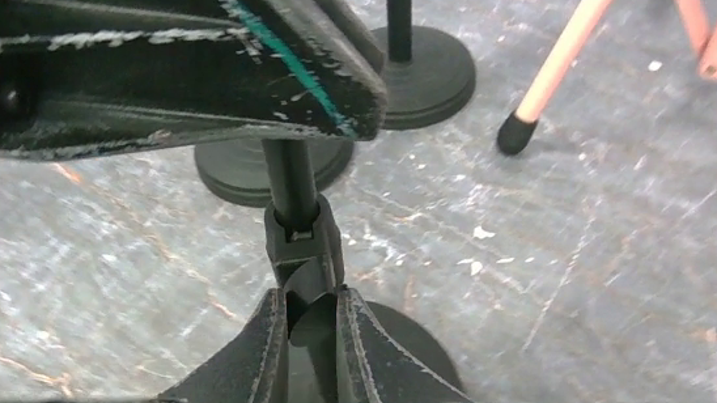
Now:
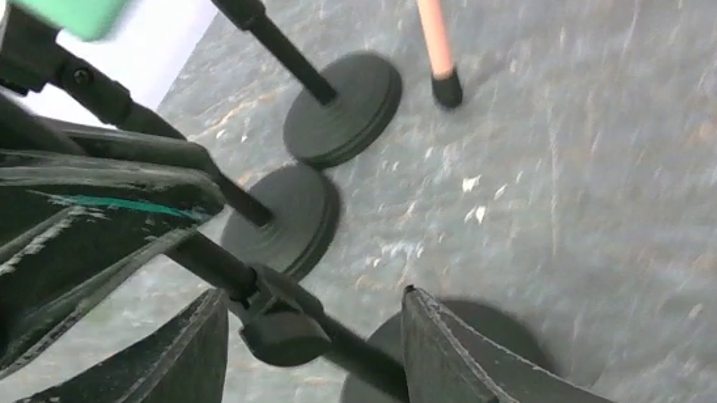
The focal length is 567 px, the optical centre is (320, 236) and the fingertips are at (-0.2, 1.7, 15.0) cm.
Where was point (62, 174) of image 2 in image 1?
out of view
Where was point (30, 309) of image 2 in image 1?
[85, 96]
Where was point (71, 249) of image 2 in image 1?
[188, 64]
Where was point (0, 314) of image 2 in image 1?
[45, 78]
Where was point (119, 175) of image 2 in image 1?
[316, 29]
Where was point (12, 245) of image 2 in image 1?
[135, 16]
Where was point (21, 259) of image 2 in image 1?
[134, 39]
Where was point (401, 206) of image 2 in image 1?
[405, 207]
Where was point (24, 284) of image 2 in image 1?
[103, 65]
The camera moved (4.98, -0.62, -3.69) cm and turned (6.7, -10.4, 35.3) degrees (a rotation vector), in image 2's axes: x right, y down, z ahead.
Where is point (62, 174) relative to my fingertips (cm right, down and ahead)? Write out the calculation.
Match in image 1: out of view, so can't triangulate
Depth by eye ≈ 13.7 cm
Right of the camera = (x - centre x) × depth / focal length = (62 - 320) × 13.7 / 567 = -6.2 cm
Down from the camera = (y - centre y) × depth / focal length = (174 - 236) × 13.7 / 567 = -1.5 cm
Offset = (right, down, depth) - fingertips = (-6.2, -1.5, 13.7) - (-0.2, 1.7, 15.0) = (-6.0, -3.2, -1.3) cm
Between the fingers? no
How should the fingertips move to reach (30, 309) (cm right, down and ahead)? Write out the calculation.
Match in image 1: (85, 96)
Lens distortion: small
With the camera's turn undone = (85, 96) rotated by (-6.7, 10.4, -35.3) degrees = (179, 287)
Shift in x = 179 - 30 = 149 px
Pixels from centre = 179 - 320 = -141 px
Depth = (focal length × move right - pixels from centre × move ahead) / shift = (567 × 4.98 - (-141) × (-3.69)) / 149 = (2823.66 - 520.29) / 149 = 2303.37 / 149 = 15.5 cm
Right of the camera = (x - centre x) × depth / focal length = (30 - 320) × 15.5 / 567 = -7.9 cm
Down from the camera = (y - centre y) × depth / focal length = (309 - 236) × 15.5 / 567 = 2.0 cm
Offset = (right, down, depth) - fingertips = (-7.9, 2.0, 15.5) - (-0.2, 1.7, 15.0) = (-7.7, 0.3, 0.5) cm
Between the fingers? no
